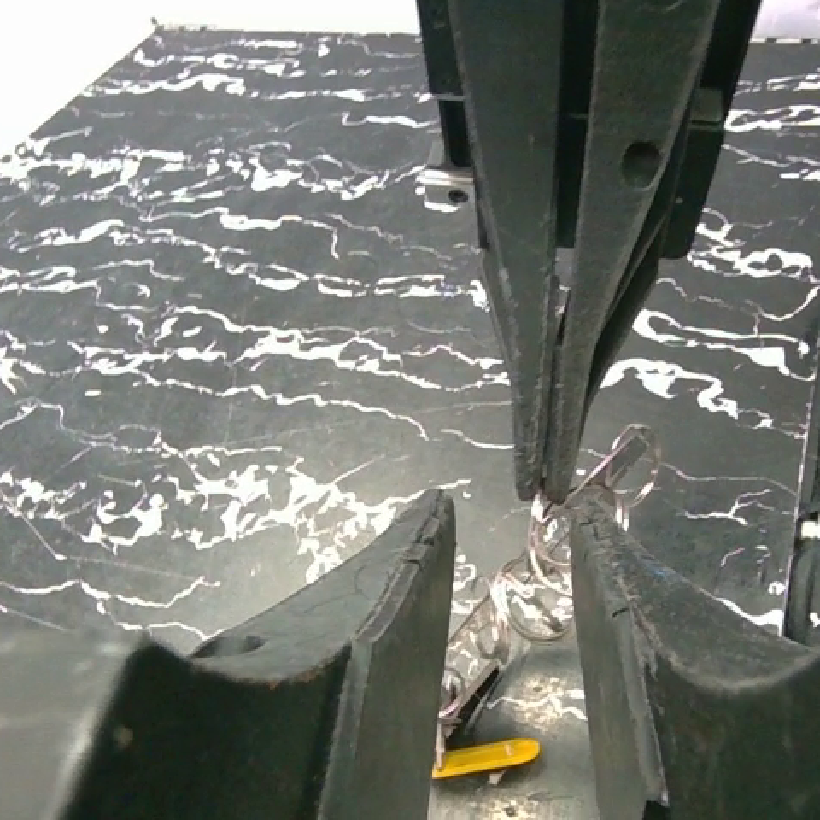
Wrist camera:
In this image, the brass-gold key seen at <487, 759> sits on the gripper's left.
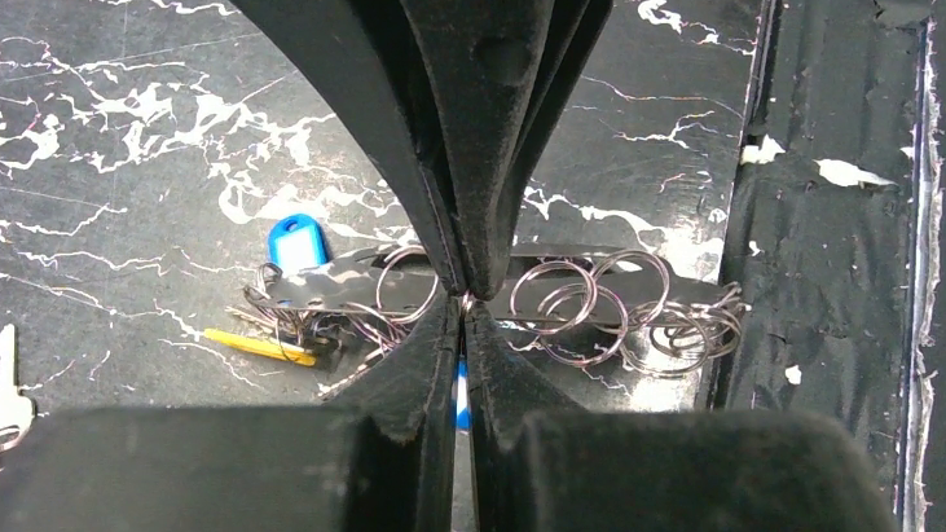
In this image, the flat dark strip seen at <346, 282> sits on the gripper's left.
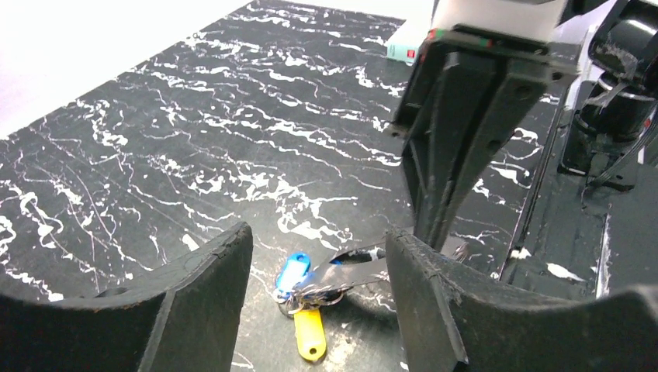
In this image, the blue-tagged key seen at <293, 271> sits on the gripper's left.
